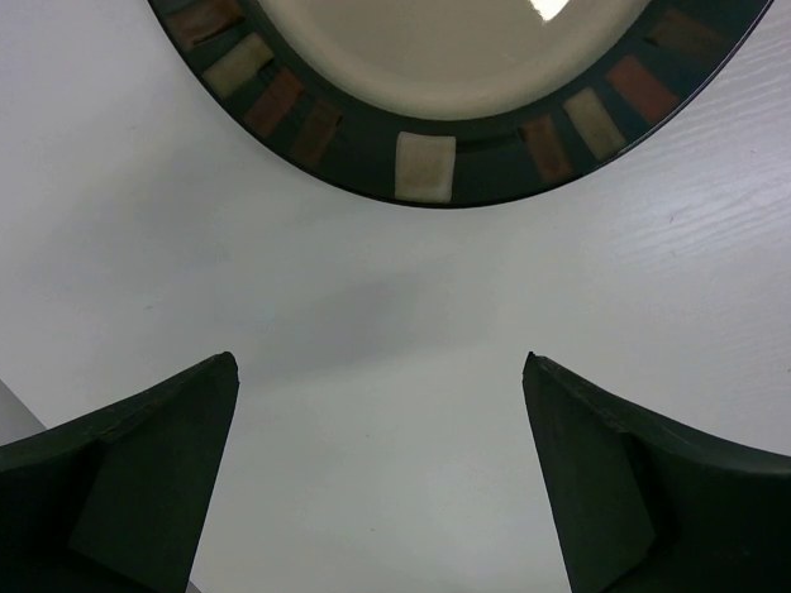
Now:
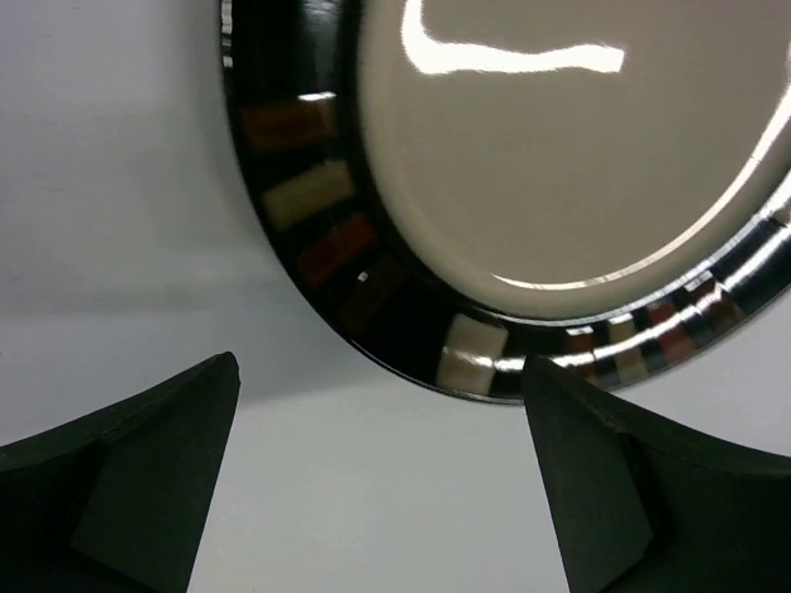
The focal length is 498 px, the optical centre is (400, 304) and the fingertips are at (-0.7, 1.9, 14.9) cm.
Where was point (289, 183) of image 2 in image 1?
[221, 61]
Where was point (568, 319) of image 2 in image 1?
[520, 112]
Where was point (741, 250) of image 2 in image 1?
out of view
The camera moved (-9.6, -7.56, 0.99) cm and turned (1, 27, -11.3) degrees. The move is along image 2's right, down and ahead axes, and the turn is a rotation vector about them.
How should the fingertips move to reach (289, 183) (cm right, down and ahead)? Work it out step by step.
In image 1: (221, 61)
Lens distortion: small
Corrected for the turn = (221, 61) rotated by (-1, -27, 11.3) degrees = (-43, -74)
Shift in x = -43 - 289 = -332 px
Pixels from centre = -43 - 400 = -443 px
Depth = (focal length * move right - pixels from centre * move ahead) / shift = (498 * (-9.6) - (-443) * 0.99) / (-332) = (-4780.8 - (-438.57)) / (-332) = -4342.23 / (-332) = 13.1 cm
Right of the camera = (x - centre x) * depth / focal length = (289 - 400) * 13.1 / 498 = -2.9 cm
Down from the camera = (y - centre y) * depth / focal length = (183 - 304) * 13.1 / 498 = -3.2 cm
Offset = (right, down, depth) - fingertips = (-2.9, -3.2, 13.1) - (-0.7, 1.9, 14.9) = (-2.2, -5.1, -1.8) cm
Is that point where the fingertips would close? no
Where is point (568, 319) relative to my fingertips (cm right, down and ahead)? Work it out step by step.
In image 1: (520, 112)
Lens distortion: small
Corrected for the turn = (520, 112) rotated by (-1, -27, 11.3) degrees = (317, 129)
Shift in x = 317 - 568 = -251 px
Pixels from centre = 317 - 400 = -83 px
Depth = (focal length * move right - pixels from centre * move ahead) / shift = (498 * (-9.6) - (-83) * 0.99) / (-251) = (-4780.8 - (-82.17)) / (-251) = -4698.63 / (-251) = 18.7 cm
Right of the camera = (x - centre x) * depth / focal length = (568 - 400) * 18.7 / 498 = 6.3 cm
Down from the camera = (y - centre y) * depth / focal length = (319 - 304) * 18.7 / 498 = 0.6 cm
Offset = (right, down, depth) - fingertips = (6.3, 0.6, 18.7) - (-0.7, 1.9, 14.9) = (7.0, -1.3, 3.8) cm
Is that point where the fingertips would close? no
